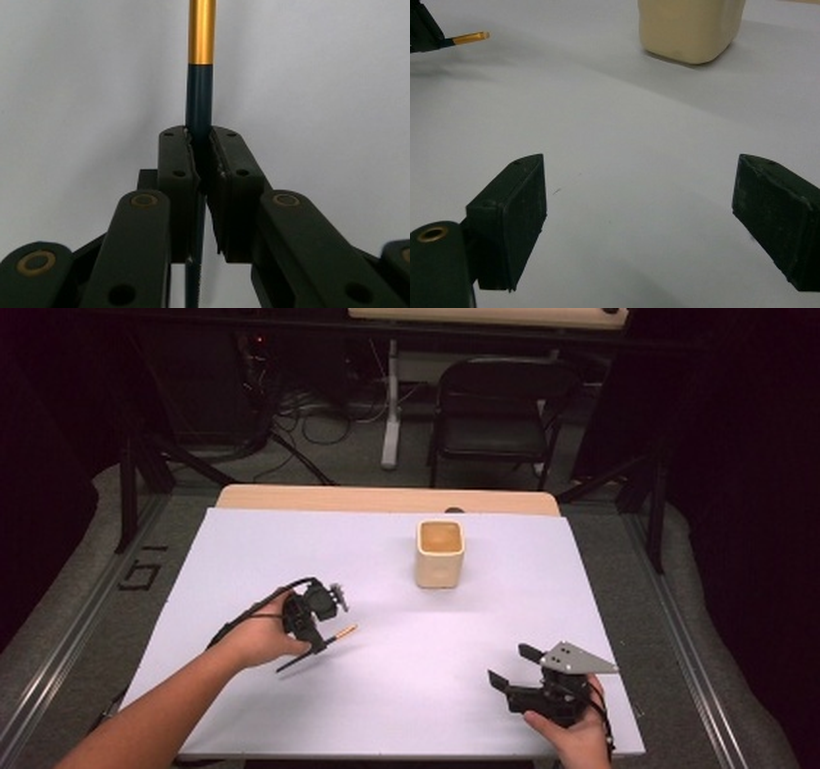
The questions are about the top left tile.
Which is more close to camera, the slim dark pen located at 198,104 or the surface at 75,225?
Answer:
the slim dark pen located at 198,104
How far away does the surface at 136,215 sit from the point where this was shot?
Answer:
6.5 cm
Which sits further from the lens, the surface at 200,38 or the surface at 76,44?
Answer:
the surface at 76,44
Please determine how far apart the surface at 200,38 and the slim dark pen located at 198,104 are.
Answer:
1.8 cm
